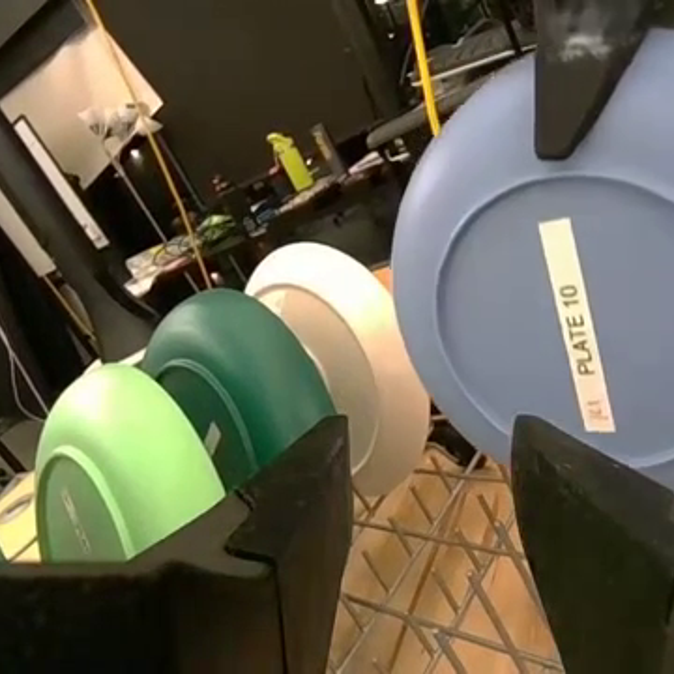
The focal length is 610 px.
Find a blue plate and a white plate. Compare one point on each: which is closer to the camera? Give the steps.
Blue plate: at (652, 291), depth: about 21.6 cm
White plate: at (311, 283), depth: about 45.5 cm
Compare the depths: 21.6 < 45.5
Answer: blue plate
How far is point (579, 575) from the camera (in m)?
0.08
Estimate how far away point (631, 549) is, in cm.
6.5
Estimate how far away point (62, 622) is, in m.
0.04
